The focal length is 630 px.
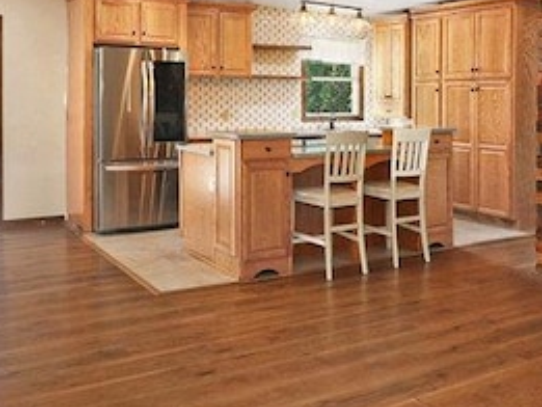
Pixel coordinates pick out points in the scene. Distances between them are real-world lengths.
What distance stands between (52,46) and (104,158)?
4.55 feet

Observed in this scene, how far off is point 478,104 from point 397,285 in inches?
118

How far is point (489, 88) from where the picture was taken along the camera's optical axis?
6.68 meters

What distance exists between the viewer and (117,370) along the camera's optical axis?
3169 mm

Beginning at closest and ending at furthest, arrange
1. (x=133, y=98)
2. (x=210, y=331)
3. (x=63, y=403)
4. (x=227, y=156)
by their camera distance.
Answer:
(x=63, y=403), (x=210, y=331), (x=227, y=156), (x=133, y=98)

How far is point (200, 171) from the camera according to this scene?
516 centimetres

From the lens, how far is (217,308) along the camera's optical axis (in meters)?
4.08

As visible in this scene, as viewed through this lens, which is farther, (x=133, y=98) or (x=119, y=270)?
(x=133, y=98)

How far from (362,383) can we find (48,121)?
4566mm

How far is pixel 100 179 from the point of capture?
237 inches

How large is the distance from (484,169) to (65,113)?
4.46 metres

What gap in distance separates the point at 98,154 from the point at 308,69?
10.7 feet

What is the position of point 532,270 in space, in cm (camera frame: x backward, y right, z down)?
(-510, 200, 49)

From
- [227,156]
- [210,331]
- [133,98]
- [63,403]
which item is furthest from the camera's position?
[133,98]

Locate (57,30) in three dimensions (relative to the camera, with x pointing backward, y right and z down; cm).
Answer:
(-628, -223, -180)

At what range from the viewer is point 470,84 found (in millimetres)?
6861

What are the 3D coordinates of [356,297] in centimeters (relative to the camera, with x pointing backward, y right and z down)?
(-437, 55, 60)

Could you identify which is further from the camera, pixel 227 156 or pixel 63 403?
pixel 227 156

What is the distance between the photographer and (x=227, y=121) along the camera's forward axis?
24.6 feet

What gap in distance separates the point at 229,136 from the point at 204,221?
848 mm

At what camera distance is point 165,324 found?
3788mm

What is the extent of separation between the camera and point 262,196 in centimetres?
470

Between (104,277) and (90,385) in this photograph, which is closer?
(90,385)
